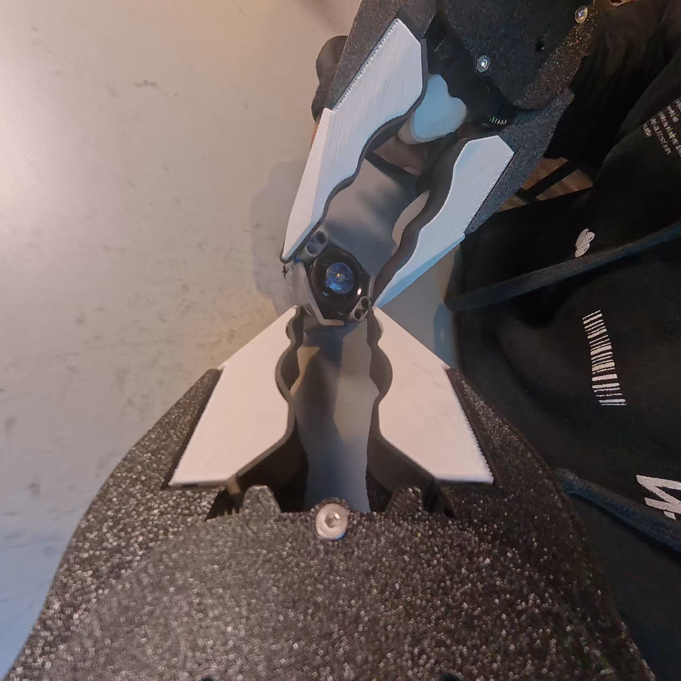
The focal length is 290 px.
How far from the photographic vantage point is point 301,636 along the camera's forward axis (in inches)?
1.56

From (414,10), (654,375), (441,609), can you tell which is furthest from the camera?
(654,375)

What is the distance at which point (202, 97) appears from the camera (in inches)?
6.93

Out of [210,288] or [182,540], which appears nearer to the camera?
[182,540]

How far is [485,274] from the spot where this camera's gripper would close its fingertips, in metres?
0.16

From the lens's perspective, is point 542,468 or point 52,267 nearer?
point 542,468

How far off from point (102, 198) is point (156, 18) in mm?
139

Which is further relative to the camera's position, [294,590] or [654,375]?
[654,375]

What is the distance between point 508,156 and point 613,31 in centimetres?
20.9

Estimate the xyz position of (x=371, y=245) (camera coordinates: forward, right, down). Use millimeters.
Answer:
(214, 23, -71)

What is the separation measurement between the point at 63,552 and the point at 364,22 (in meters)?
0.22

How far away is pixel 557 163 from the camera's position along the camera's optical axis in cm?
258.6

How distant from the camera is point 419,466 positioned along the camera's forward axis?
0.07 metres

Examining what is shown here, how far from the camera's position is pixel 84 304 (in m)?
0.12

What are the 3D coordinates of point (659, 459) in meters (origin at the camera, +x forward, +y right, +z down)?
(0.125, 0.139, 0.052)

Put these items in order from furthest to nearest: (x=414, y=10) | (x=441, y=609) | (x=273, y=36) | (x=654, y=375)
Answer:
(x=273, y=36)
(x=654, y=375)
(x=414, y=10)
(x=441, y=609)

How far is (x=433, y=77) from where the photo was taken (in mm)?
135

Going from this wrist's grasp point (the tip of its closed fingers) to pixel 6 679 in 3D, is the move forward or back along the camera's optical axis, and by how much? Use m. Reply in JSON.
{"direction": "back", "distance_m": 0.113}

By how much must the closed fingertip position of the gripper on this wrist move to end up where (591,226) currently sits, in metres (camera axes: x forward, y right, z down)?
(0.042, 0.171, -0.063)

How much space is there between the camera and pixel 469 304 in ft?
0.71

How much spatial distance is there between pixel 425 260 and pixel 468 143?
0.176 feet

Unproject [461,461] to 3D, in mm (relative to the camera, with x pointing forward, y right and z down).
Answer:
(67, 28, 28)

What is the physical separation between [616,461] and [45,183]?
0.29m

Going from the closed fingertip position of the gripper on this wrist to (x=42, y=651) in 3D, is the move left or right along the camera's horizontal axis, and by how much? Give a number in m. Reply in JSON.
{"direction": "left", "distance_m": 0.042}

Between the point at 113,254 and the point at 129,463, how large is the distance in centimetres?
10.5

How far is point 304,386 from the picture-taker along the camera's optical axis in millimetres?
155

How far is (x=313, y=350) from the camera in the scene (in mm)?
164
